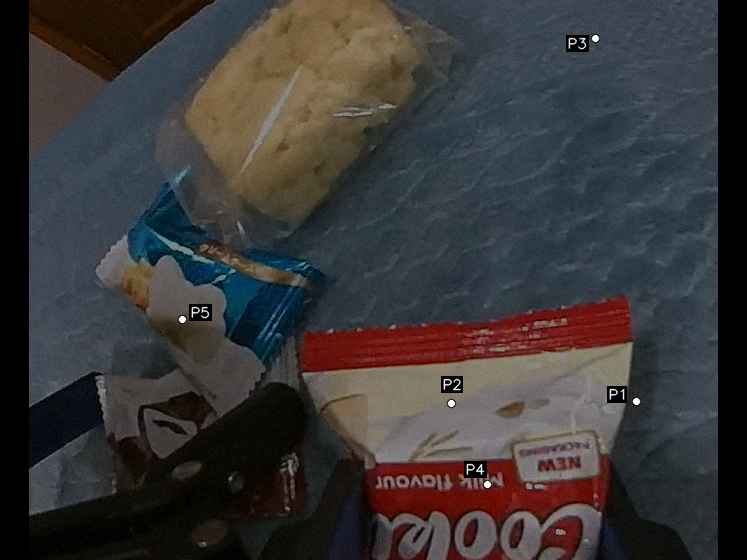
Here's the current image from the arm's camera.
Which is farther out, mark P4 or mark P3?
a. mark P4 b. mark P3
b
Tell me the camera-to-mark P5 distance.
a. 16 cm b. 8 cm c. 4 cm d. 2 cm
a
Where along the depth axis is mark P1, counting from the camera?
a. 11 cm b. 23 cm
a
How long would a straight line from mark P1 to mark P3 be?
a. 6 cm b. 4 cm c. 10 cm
c
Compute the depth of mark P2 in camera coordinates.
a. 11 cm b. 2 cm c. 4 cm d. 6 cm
a
